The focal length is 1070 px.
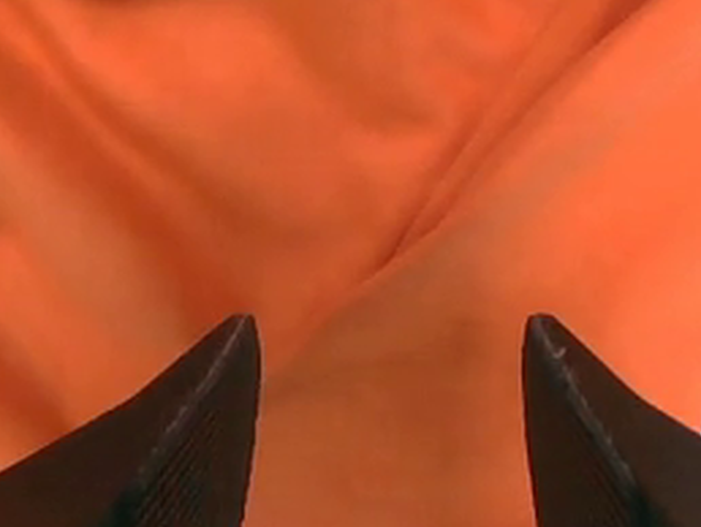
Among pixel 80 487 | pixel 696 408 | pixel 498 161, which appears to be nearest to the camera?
pixel 80 487

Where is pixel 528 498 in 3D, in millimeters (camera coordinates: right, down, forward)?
(31, 40, 185)

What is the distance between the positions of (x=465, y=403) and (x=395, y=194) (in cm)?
3.8

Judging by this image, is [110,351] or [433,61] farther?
[110,351]

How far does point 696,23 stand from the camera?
142mm

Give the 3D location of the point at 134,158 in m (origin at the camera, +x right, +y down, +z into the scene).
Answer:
(-0.035, -0.017, 0.173)

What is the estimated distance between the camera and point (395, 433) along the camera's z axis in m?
0.184

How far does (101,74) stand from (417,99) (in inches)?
1.93

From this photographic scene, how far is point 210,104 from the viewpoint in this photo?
16.9 centimetres

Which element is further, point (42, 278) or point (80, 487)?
point (42, 278)

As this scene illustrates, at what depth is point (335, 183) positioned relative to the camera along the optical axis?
0.173 meters

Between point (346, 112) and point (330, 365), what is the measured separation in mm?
42

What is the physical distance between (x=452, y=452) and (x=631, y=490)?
0.323ft

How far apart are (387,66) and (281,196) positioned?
28 millimetres

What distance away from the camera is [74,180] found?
0.166 m

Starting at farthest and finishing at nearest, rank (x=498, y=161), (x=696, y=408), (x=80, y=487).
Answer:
(x=696, y=408), (x=498, y=161), (x=80, y=487)

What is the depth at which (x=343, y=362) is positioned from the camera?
0.587 feet

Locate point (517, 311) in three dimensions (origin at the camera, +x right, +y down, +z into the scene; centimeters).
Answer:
(2.7, 0.8, 17.1)

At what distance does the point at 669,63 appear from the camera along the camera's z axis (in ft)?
0.477

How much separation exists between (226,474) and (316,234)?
63mm

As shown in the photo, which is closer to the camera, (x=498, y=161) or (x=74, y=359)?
(x=498, y=161)

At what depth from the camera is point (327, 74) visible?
0.545ft

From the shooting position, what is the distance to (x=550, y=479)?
0.386 feet
